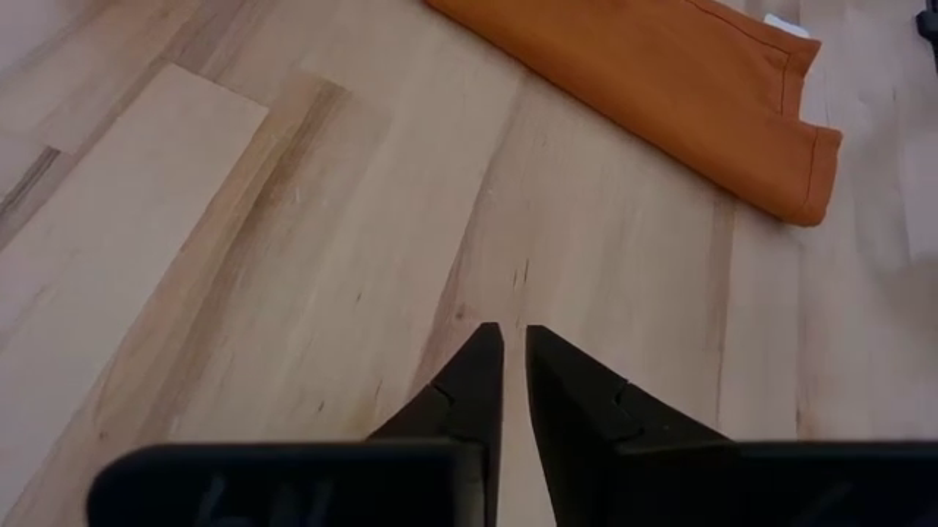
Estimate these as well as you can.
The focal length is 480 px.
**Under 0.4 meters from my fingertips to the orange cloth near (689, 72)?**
yes

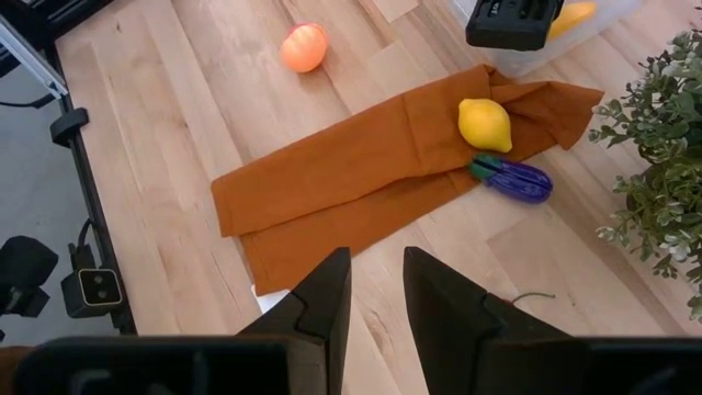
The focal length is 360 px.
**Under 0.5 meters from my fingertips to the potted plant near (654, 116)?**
yes

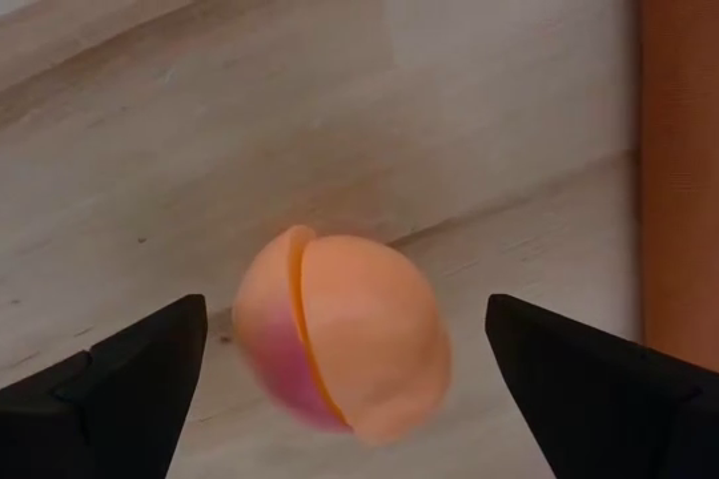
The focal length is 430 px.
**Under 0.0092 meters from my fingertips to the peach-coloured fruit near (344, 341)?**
no

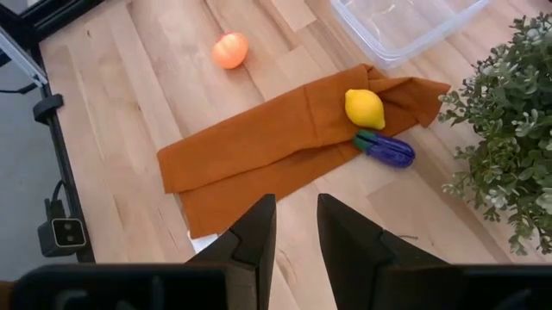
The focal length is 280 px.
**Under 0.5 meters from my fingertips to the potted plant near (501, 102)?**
yes

